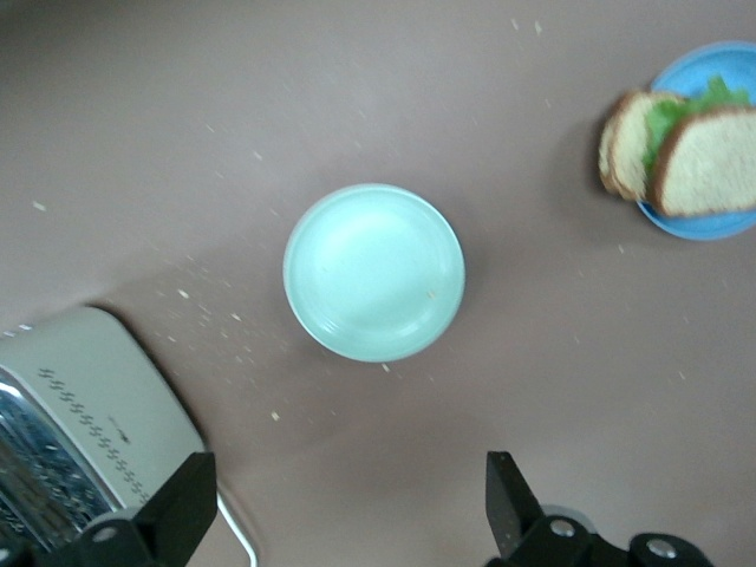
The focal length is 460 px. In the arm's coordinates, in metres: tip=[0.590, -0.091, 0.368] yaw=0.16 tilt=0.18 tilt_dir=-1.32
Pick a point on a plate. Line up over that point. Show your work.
Plate: pixel (373, 262)
Spot straight below the gripper: (366, 257)
Gap right in the picture: about 0.008 m
Gap up in the picture: about -0.007 m
Picture right, in the arm's axes = (cos(yaw), sin(yaw)) = (cos(0.16), sin(0.16)) = (0.987, 0.159)
Picture up, in the arm's axes = (-sin(yaw), cos(yaw)) = (-0.159, 0.987)
Move = gap right * picture right + gap up * picture up = 0.008 * (0.987, 0.159) + (-0.007) * (-0.159, 0.987) = (0.009, -0.006) m
New position = tip + move = (0.590, -0.091) + (0.009, -0.006) = (0.599, -0.097) m
Distance to move = sqrt(0.009^2 + (-0.006)^2) = 0.011 m
Lined up already (within 0.02 m)? 0.011 < 0.02, so yes
